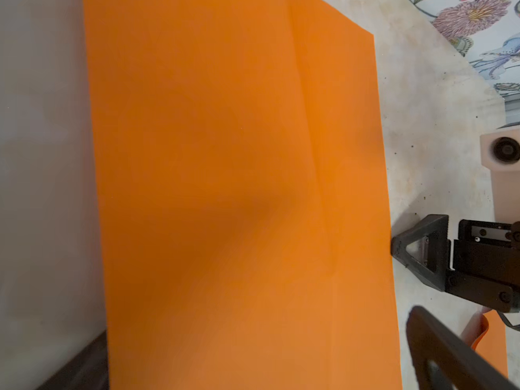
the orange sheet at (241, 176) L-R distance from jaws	Left 0.7 inches.
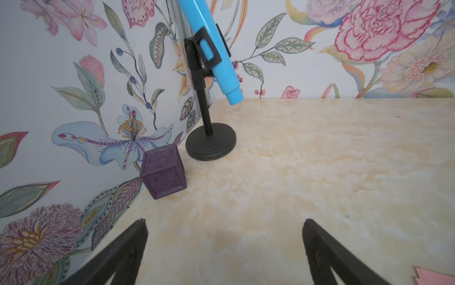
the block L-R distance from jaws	Left 3.8 inches.
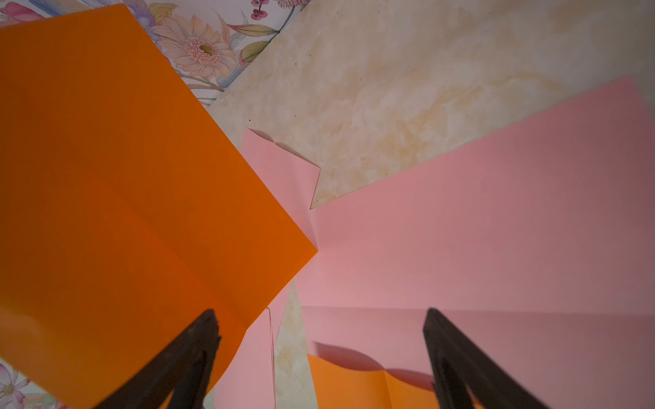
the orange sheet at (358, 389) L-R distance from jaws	Right 1.4 inches.
